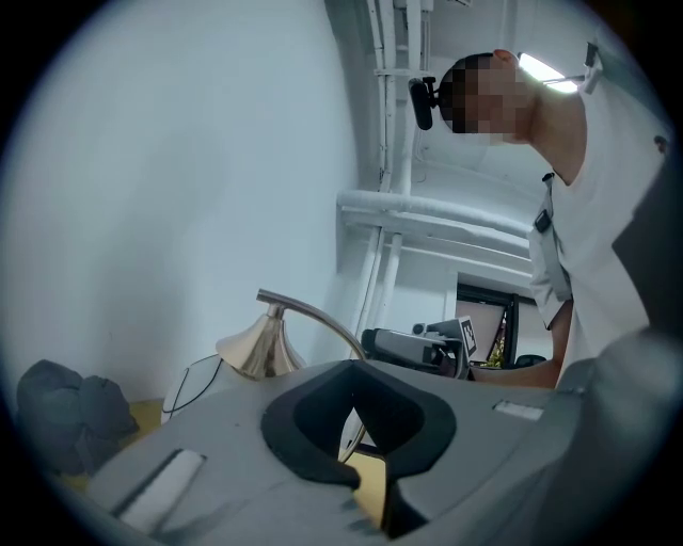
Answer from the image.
Q1. From this vantage point, how far off is point <317, 258>? A rough figure will do. Say it as you would aloud.
A1. one hundred nine centimetres

Q2. At what distance from the camera does point <315, 134> appear? A rough figure will do. Say it as you would aloud.
A2. seventy-three centimetres

Q3. If I'm looking through this camera, how far away is point <415, 252>? A rough figure will do. Say it as you would aloud.
A3. one hundred forty-one centimetres

Q4. What depth would a depth sensor at the camera report for point <303, 218>? A rough figure will do. Say it as you would aloud.
A4. eighty-three centimetres

Q5. Depth reading at point <287, 190>? A rough figure will do. Say it as you would aloud.
A5. sixty-seven centimetres

Q6. Quick one: point <300, 148> or point <477, 273>, which is farther out from the camera?
A6. point <477, 273>

